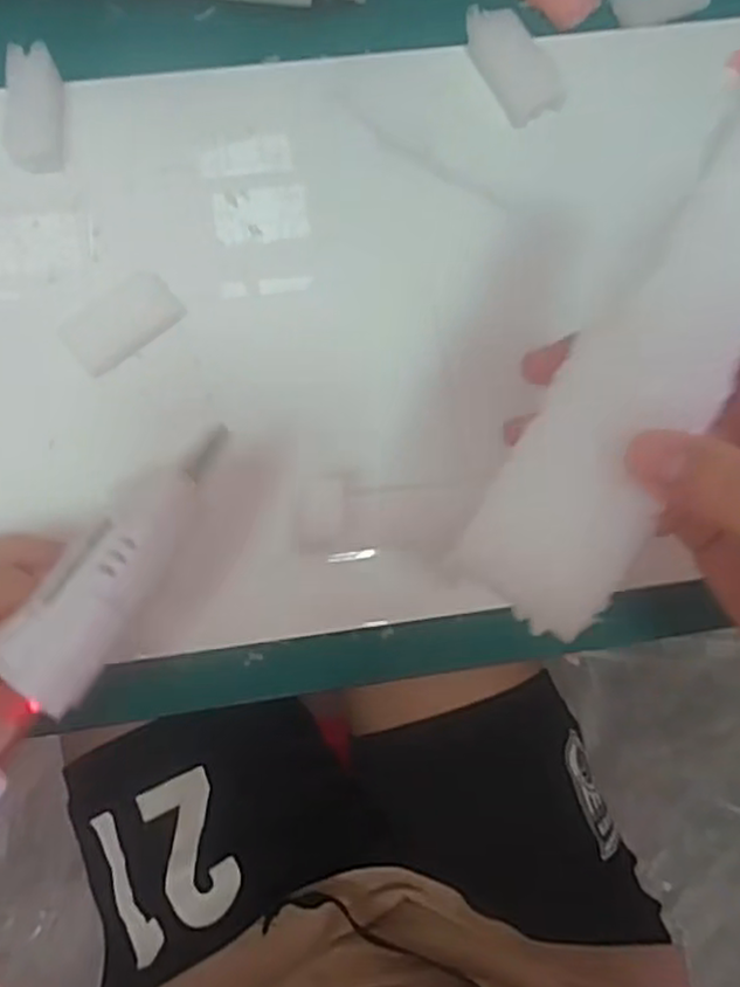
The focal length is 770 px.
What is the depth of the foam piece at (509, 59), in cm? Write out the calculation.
Opposite edges: (472, 6), (543, 115)
Actual size ≈ 6.9 cm
Size in the image = √((543 - 472)² + (115 - 6)²) = 130 px
Distance from the camera = focal length × actual size / size in the image = 770 × 6.9 / 130 = 40.9 cm
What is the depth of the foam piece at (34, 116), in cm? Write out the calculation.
Opposite edges: (35, 42), (35, 174)
Actual size ≈ 6.7 cm
Size in the image = 174 - 42 = 132 px
Distance from the camera = focal length × actual size / size in the image = 770 × 6.7 / 132 = 39.1 cm
